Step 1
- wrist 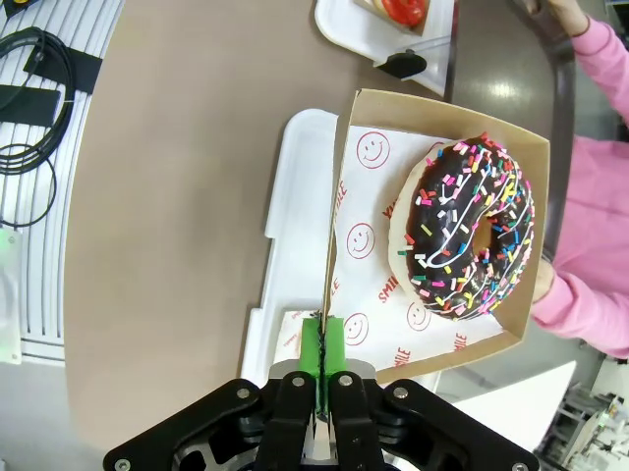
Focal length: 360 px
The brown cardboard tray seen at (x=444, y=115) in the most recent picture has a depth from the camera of 16.6 centimetres.
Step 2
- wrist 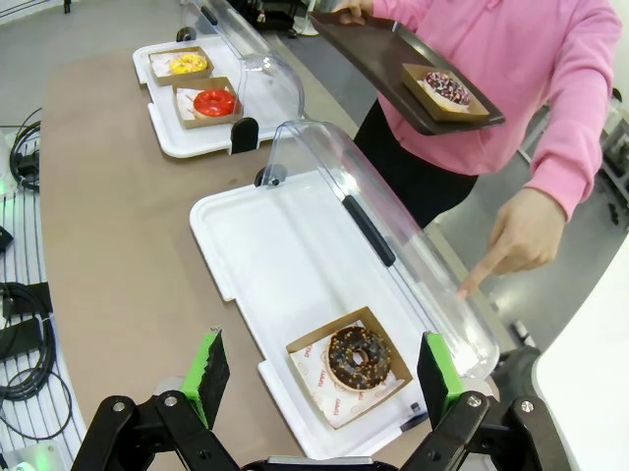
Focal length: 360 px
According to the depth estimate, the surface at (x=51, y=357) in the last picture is 48.9 centimetres from the camera.
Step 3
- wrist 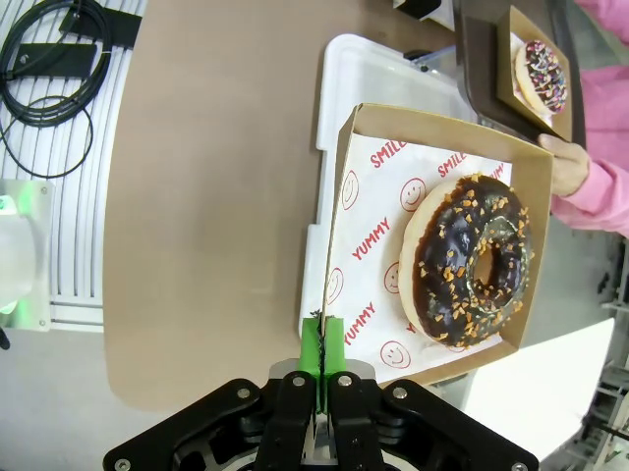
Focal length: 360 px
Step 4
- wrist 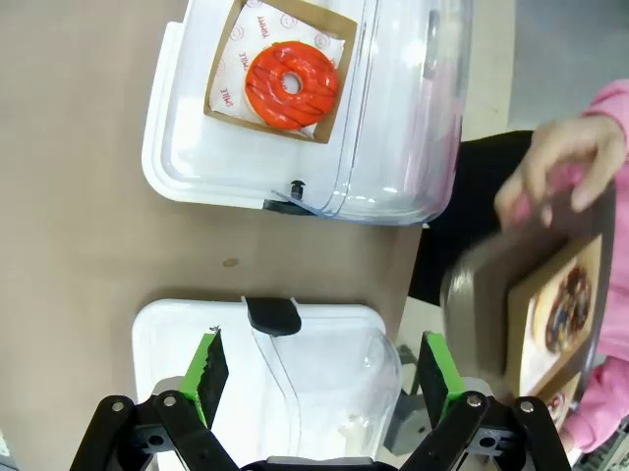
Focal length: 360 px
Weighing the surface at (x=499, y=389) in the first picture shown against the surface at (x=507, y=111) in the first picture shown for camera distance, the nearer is the surface at (x=507, y=111) in the first picture shown.
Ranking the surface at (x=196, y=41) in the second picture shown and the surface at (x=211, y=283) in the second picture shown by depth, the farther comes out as the surface at (x=196, y=41) in the second picture shown.
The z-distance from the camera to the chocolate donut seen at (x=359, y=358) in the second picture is 48.2 centimetres.
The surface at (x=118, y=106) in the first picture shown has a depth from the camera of 36.0 centimetres.
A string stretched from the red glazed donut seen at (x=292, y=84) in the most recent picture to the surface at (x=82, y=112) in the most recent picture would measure 22.4 centimetres.
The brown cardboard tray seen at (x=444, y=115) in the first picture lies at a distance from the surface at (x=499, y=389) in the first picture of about 106.0 centimetres.
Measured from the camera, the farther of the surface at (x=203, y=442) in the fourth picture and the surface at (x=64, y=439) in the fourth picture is the surface at (x=64, y=439) in the fourth picture.
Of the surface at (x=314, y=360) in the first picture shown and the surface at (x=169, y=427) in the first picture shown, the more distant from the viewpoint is the surface at (x=314, y=360) in the first picture shown.
